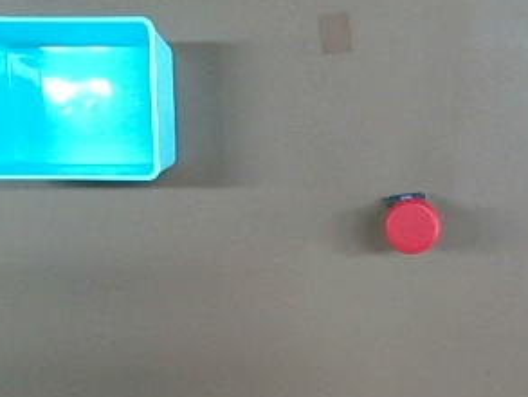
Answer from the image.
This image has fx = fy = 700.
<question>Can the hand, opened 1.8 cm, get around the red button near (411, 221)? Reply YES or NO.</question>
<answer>NO</answer>
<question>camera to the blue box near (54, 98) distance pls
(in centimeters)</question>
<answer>Looks like 54.1 cm.</answer>
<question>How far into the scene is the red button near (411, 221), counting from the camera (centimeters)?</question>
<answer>Roughly 48.4 cm.</answer>
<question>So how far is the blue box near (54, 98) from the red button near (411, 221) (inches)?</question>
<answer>Straight line: 11.7 in.</answer>
